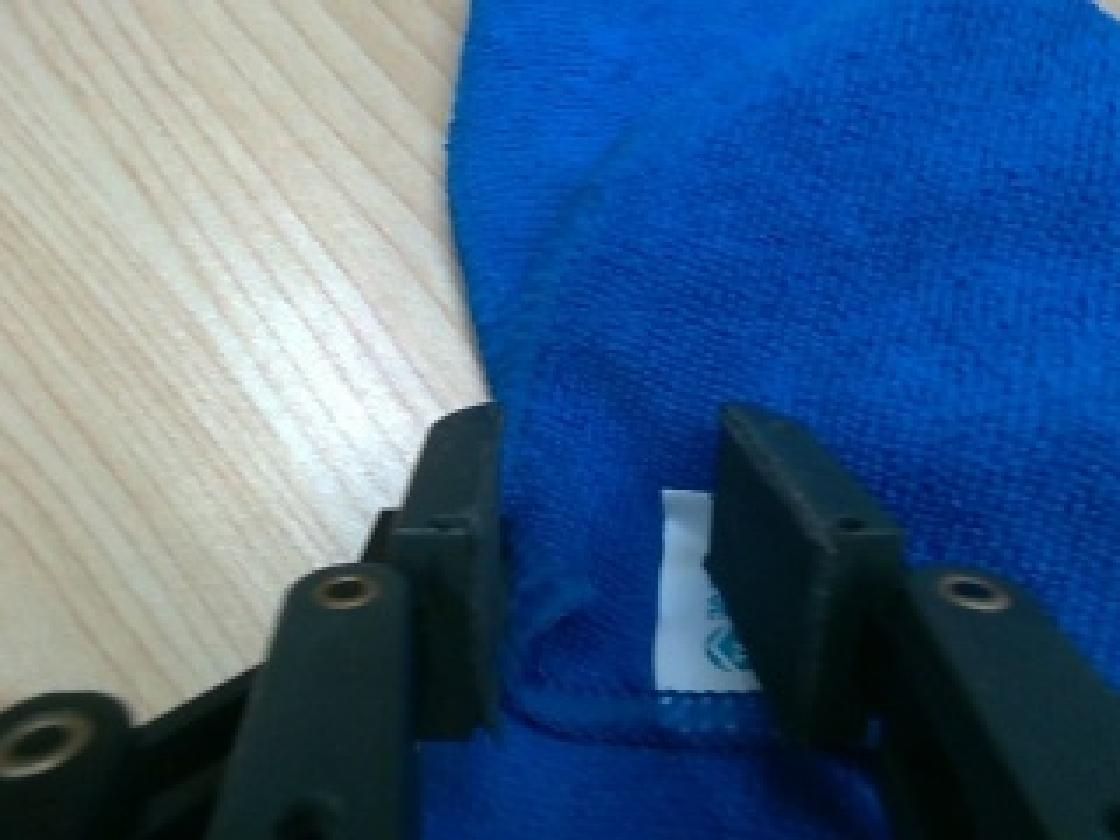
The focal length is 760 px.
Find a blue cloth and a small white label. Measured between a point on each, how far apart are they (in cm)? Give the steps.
Blue cloth: pixel (887, 225), depth ≈ 12.5 cm
Small white label: pixel (687, 607), depth ≈ 9.6 cm
Offset in the image plane ≈ 6.8 cm
Depth offset = 12.5 - 9.6 = 2.9 cm
Distance = √(offset in the image plane² + depth offset²) = √(6.8² + 2.9²) = 7.4 cm
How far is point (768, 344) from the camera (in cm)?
11.3
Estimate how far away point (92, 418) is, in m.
0.11
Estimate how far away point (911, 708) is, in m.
0.06
